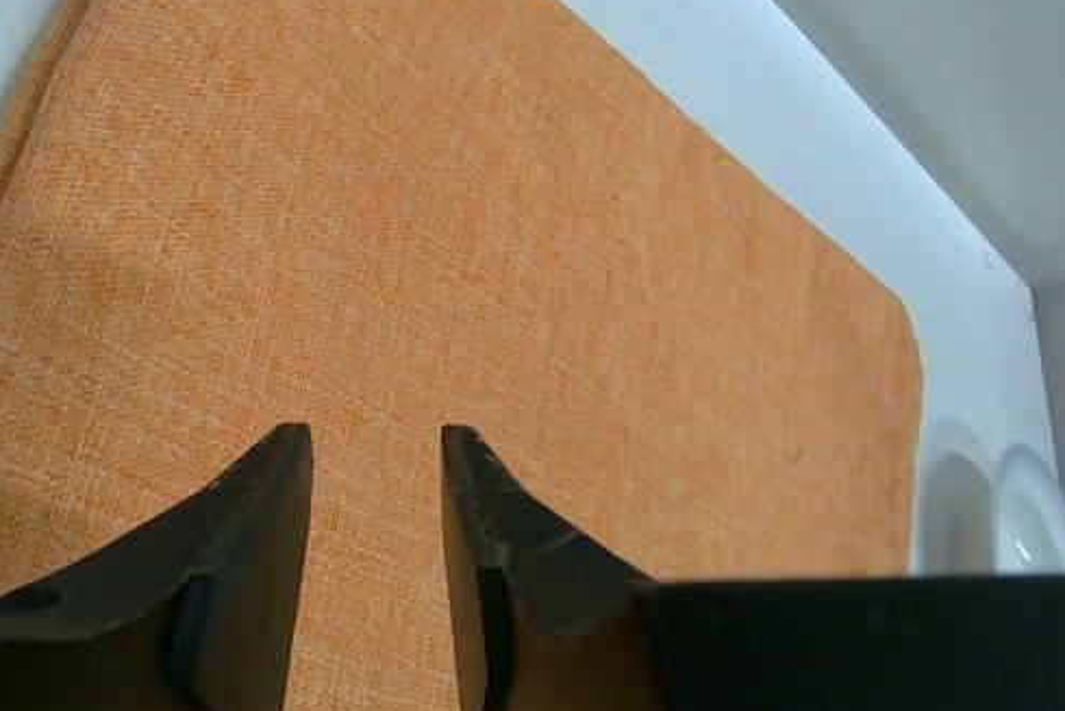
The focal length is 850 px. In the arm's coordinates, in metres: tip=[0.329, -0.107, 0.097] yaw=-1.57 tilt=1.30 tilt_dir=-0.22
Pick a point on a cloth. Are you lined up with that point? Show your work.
Cloth: at (316, 170)
Where the gripper would land, going straight down: (195, 503)
Error right in the image ≈ 0.029 m
Error up in the image ≈ 0.103 m
Image right, in the arm's axes = (cos(yaw), sin(yaw)) = (cos(-1.57), sin(-1.57)) = (0.001, -1.000)
Image up, in the arm's axes = (-sin(yaw), cos(yaw)) = (1.000, 0.001)
Move = error right · image right + error up · image up = 0.029 · (0.001, -1.000) + 0.103 · (1.000, 0.001) = (0.103, -0.029) m
Target = tip + move = (0.329, -0.107) + (0.103, -0.029) = (0.432, -0.136) m
Distance to move = √(0.103² + (-0.029)²) = 0.107 m
Lined up (within 0.02 m)? 0.107 ≥ 0.02, so no
